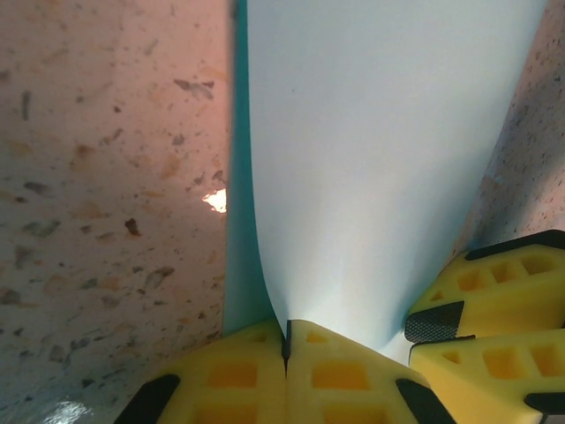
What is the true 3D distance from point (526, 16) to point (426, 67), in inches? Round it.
2
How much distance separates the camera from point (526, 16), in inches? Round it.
4
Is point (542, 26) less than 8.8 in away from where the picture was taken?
yes
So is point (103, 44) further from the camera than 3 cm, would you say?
yes
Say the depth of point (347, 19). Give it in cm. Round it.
7
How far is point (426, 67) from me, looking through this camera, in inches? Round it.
4
